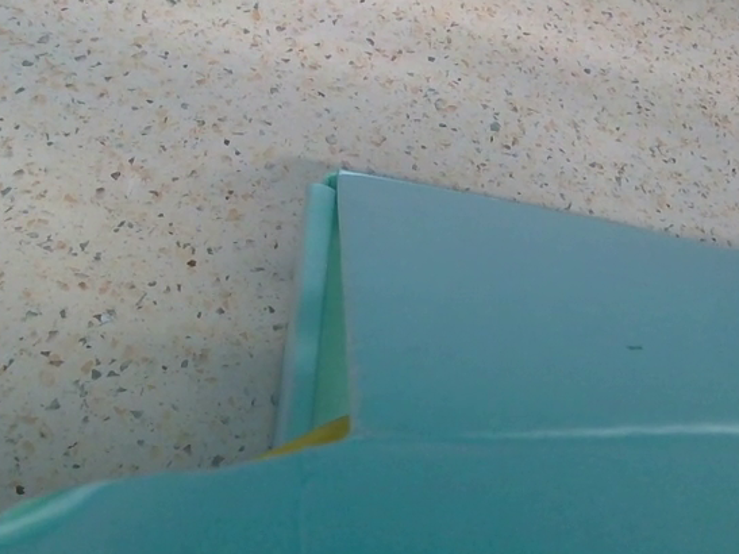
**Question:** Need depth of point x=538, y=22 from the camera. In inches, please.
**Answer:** 9.3

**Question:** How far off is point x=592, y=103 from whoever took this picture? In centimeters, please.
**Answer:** 22.3

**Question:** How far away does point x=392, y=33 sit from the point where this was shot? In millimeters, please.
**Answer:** 213

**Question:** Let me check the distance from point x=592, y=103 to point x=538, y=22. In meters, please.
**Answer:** 0.047

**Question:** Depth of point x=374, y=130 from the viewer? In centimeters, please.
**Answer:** 19.2

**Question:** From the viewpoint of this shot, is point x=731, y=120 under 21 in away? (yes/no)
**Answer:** yes

